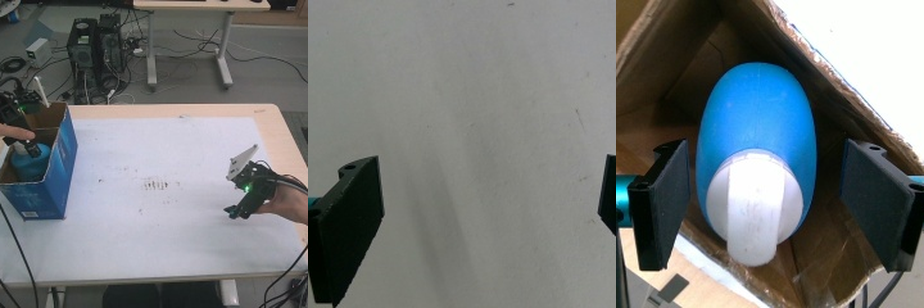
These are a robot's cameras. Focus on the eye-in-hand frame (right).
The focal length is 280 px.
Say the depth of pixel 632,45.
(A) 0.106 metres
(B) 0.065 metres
A
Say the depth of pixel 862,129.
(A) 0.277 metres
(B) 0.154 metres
B
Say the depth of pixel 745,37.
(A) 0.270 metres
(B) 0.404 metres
A
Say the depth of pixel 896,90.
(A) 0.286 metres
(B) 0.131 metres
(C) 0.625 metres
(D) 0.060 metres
A
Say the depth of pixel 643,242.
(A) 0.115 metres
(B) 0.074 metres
B
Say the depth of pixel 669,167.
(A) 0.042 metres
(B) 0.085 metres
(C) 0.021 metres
B
